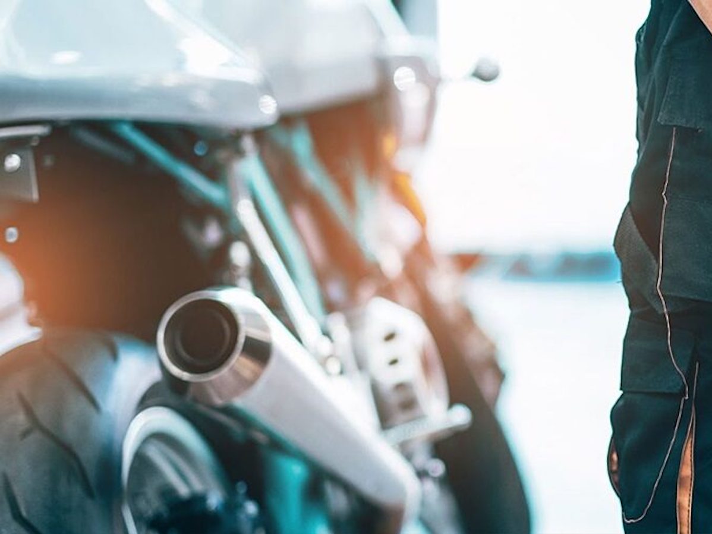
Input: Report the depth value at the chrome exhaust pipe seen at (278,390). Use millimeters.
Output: Around 1703 mm.
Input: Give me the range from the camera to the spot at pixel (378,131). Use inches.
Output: Around 97.8 in.
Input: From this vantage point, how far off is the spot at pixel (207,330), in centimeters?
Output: Around 165.2 cm.
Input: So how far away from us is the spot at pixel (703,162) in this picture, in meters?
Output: Around 1.334 m.
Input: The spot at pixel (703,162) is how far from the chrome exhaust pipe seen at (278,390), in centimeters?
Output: Around 54.0 cm.
